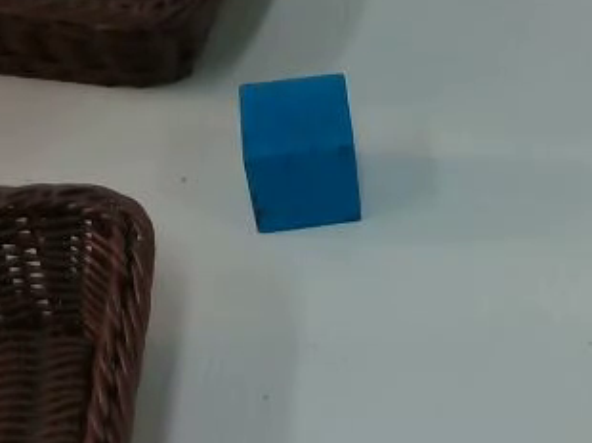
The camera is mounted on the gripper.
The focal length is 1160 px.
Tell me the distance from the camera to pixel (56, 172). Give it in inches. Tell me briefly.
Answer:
About 23.0 inches.
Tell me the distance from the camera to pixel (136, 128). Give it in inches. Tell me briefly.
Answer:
About 23.7 inches.
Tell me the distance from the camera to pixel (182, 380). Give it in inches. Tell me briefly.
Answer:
About 19.1 inches.
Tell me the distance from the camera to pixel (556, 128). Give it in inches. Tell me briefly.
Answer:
About 22.4 inches.
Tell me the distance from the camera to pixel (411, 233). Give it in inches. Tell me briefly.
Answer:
About 20.9 inches.
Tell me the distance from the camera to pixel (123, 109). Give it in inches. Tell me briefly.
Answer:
About 24.1 inches.
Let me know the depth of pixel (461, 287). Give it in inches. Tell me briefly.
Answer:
Maybe 19.9 inches.
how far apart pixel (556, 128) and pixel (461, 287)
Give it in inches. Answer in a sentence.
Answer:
It comes to 4.5 inches.
